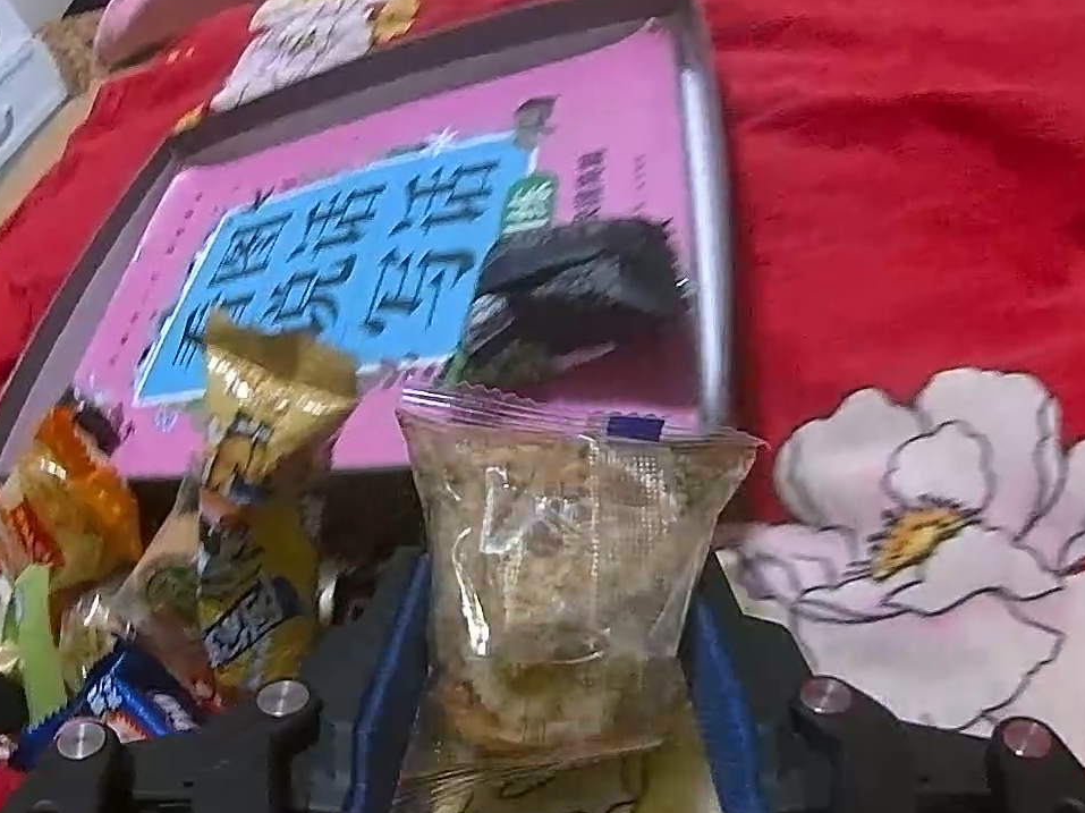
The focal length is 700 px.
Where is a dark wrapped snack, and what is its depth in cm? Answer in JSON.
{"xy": [583, 289], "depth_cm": 16.3}
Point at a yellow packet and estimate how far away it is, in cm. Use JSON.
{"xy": [260, 499], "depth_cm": 12.8}
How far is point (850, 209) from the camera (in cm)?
18.9
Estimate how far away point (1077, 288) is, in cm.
15.7
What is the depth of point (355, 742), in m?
0.071
